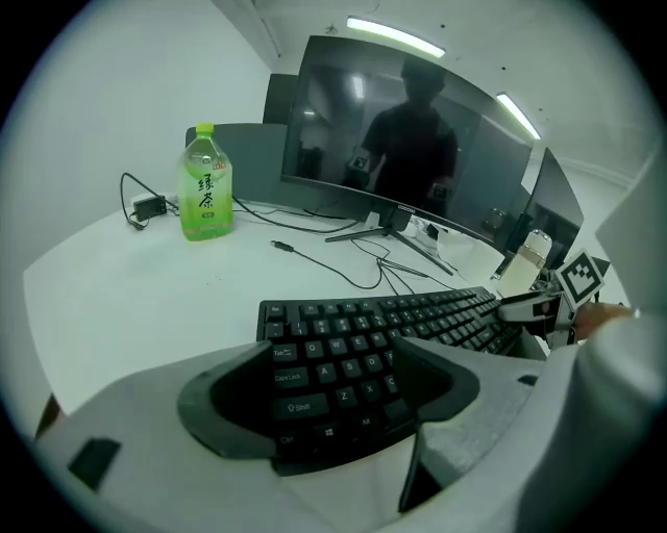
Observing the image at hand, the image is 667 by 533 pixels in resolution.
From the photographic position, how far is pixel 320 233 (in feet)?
1.203

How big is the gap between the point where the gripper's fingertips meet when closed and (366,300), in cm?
7.1

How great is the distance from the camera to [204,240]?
237 mm

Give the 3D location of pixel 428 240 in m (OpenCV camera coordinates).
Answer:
(0.325, -0.083, 0.489)

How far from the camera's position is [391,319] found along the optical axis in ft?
0.509

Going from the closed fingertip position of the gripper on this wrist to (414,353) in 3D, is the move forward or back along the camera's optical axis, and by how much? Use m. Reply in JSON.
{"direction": "back", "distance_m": 0.019}

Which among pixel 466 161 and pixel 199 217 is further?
pixel 466 161

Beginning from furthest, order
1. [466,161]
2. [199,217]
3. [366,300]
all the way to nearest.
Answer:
[466,161], [199,217], [366,300]

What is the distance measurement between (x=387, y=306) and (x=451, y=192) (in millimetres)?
337

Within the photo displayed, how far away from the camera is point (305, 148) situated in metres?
0.291

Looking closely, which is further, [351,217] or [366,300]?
[351,217]

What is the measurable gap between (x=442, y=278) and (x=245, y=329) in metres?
0.380

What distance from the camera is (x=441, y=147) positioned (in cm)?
25.1

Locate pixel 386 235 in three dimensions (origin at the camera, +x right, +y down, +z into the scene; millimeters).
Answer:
(158, -90, 461)

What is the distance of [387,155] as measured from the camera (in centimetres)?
28.3

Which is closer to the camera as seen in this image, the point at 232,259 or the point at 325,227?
the point at 232,259

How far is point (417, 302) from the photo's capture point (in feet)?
0.608

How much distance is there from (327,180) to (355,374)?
1.165 feet

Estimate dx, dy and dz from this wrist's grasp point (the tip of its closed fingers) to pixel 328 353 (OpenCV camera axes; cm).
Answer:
(-1.2, 1.7, 0.5)

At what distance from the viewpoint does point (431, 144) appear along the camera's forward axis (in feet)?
0.827

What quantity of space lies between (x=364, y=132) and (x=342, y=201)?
0.223m

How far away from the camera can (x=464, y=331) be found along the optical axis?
15.0 cm

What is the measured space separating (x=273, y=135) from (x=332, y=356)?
20.80 inches

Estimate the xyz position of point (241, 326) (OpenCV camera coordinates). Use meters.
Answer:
(-0.089, 0.059, 0.133)

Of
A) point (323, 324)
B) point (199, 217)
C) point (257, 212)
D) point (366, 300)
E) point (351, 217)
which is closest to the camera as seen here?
point (323, 324)

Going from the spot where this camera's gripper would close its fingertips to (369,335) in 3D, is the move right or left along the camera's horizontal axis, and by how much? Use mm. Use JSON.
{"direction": "right", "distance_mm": 25}

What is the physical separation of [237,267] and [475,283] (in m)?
0.541
